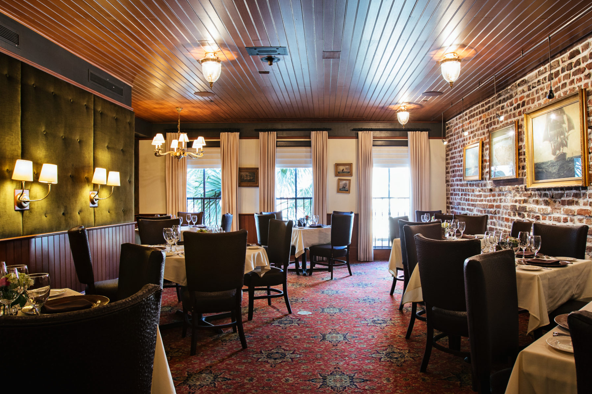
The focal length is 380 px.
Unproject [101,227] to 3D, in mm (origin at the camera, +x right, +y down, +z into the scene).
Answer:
(-2721, 443, 5605)

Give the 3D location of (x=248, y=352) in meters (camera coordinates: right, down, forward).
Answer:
(-0.40, 1.36, 3.34)

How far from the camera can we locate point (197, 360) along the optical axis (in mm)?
3184

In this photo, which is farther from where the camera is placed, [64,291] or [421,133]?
[421,133]

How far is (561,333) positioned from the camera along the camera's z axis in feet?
4.44

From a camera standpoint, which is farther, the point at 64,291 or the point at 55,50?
the point at 55,50

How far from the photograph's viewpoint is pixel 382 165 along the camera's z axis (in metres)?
8.80

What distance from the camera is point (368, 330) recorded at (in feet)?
12.5

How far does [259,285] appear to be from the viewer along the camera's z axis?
4.14m

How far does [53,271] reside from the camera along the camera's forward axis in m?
4.62

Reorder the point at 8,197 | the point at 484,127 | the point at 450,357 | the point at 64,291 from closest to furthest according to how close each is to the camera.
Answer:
1. the point at 64,291
2. the point at 450,357
3. the point at 8,197
4. the point at 484,127

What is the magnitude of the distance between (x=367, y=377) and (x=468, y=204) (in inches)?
214

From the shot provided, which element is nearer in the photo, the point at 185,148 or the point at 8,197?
the point at 8,197

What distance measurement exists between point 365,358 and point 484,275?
6.07ft

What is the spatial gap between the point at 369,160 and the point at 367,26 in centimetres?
483

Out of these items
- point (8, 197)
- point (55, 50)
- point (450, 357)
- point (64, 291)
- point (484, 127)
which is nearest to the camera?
point (64, 291)

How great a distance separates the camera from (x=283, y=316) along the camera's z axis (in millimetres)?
4349

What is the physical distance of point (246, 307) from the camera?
4.85 meters

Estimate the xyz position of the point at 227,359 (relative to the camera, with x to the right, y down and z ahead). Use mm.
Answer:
(-562, 1358, 3197)

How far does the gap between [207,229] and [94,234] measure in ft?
4.88

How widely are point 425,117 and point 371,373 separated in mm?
6774

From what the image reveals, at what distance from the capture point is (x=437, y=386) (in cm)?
260

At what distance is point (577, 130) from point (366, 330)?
3.18m
